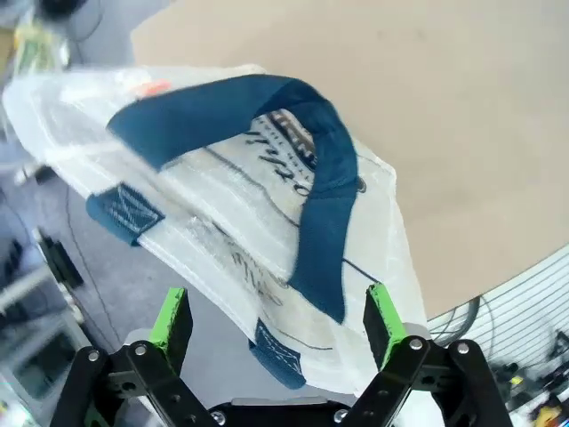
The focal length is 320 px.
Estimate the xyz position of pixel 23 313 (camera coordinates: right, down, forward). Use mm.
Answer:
(-1724, 633, 1561)

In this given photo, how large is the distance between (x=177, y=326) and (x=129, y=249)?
5.059 feet

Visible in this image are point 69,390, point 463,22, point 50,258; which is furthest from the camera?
point 50,258

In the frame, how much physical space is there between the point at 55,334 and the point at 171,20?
1.847 meters

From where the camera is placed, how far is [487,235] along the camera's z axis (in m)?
0.425

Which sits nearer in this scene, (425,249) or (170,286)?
(425,249)

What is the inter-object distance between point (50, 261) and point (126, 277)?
0.511 m

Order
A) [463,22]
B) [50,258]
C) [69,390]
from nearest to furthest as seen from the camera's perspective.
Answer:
[69,390] < [463,22] < [50,258]

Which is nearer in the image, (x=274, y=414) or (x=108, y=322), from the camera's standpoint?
(x=274, y=414)

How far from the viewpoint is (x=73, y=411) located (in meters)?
0.063

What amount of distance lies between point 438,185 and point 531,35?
11.84 inches

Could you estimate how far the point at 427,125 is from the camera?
390 mm

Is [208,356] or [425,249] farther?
[208,356]

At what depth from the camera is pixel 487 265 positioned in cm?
43.9

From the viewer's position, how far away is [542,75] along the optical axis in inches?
13.56

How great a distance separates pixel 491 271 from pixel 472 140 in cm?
21.4

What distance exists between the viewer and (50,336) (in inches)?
55.28

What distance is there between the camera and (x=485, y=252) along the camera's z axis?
1.418 feet

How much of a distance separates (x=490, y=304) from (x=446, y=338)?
0.126m

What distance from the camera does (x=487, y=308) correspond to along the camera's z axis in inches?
23.90

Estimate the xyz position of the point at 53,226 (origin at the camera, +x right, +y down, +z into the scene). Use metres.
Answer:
(-1.285, 0.047, 1.479)

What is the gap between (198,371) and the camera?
170.9 centimetres

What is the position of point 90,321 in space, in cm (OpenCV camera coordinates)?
(-117.9, 63.0, 164.6)
